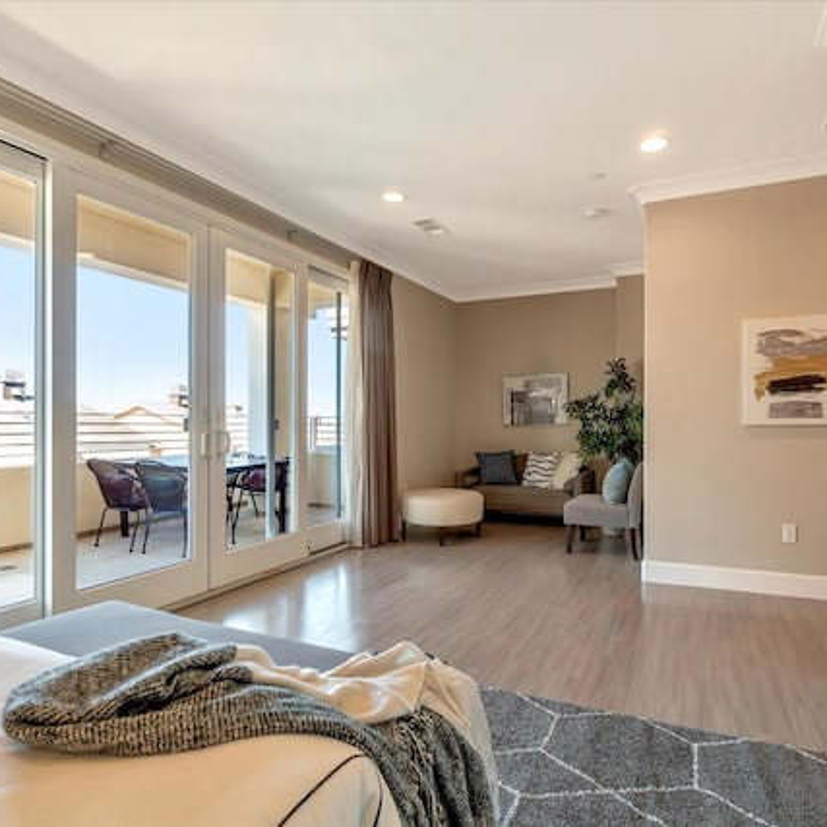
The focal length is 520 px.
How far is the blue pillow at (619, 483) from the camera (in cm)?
449.2
